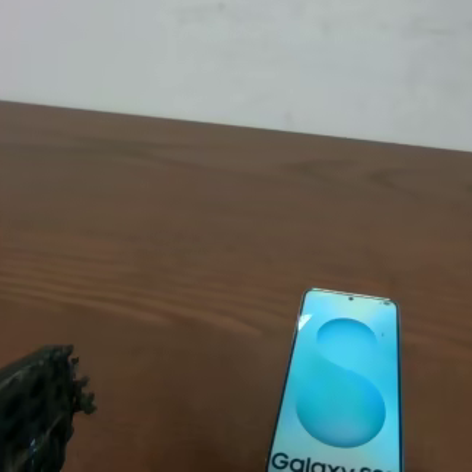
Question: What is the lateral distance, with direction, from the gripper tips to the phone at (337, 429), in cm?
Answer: My estimate is 1.8 cm to the right.

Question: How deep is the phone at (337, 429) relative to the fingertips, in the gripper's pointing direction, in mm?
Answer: Something like 104 mm.

